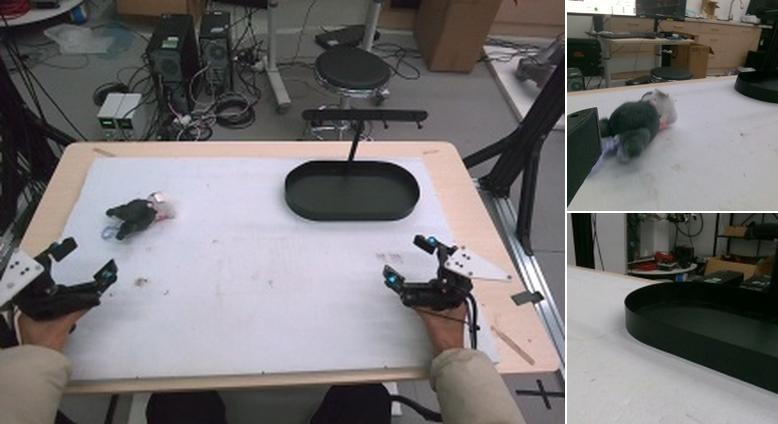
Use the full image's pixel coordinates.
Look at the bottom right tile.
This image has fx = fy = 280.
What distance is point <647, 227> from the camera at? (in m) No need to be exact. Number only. 3.13
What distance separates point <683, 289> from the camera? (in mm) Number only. 402
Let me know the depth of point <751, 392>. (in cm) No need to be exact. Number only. 22
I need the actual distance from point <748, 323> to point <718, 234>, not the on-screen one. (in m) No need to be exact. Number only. 3.19
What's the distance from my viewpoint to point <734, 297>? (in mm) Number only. 382
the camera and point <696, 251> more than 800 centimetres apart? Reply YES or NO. NO.
